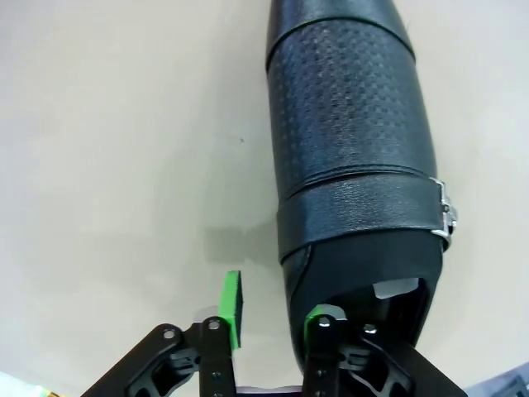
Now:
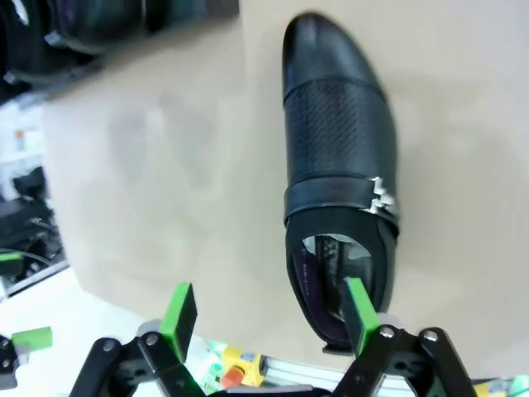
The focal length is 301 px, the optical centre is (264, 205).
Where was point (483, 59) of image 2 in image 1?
[75, 97]
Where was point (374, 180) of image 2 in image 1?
moved
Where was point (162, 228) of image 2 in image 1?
out of view
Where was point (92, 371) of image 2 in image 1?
on the gripper
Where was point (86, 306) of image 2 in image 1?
out of view
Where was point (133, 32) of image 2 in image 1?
out of view
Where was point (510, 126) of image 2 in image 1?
[112, 172]
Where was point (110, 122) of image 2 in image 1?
out of view
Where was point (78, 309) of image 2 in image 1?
out of view
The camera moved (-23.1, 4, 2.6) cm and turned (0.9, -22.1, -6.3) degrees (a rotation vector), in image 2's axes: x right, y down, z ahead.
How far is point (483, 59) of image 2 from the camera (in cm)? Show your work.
Match in image 1: (75, 97)
Lens distortion: too large to triangulate
Depth by eye ≈ 18.0 cm
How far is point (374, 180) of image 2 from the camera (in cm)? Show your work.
Match in image 1: it moved, so can't triangulate
Depth by eye ≈ 18.7 cm
